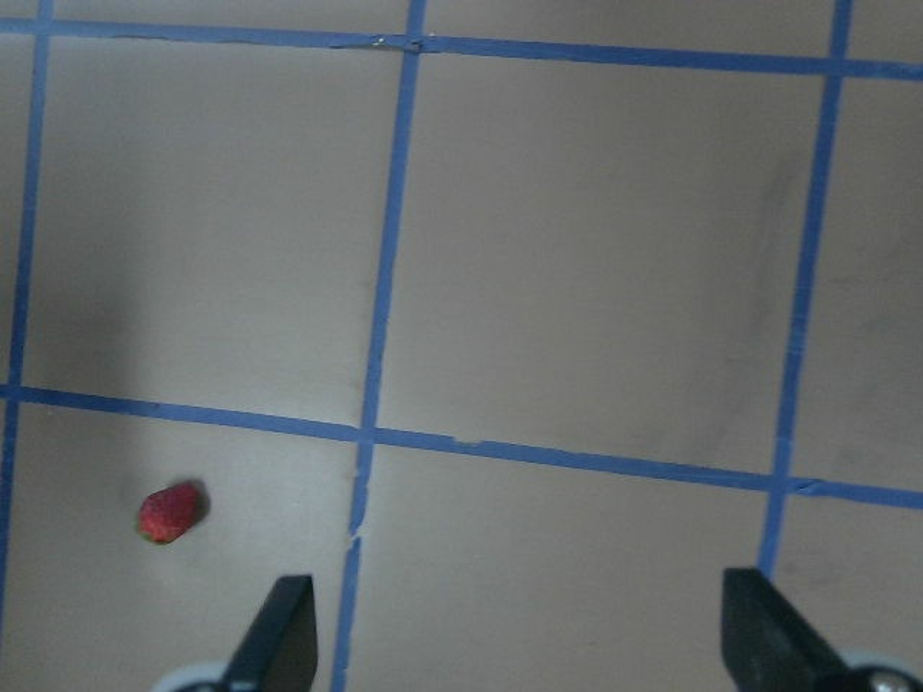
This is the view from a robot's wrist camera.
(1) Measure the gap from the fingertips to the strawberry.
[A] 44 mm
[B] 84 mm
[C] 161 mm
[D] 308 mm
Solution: D
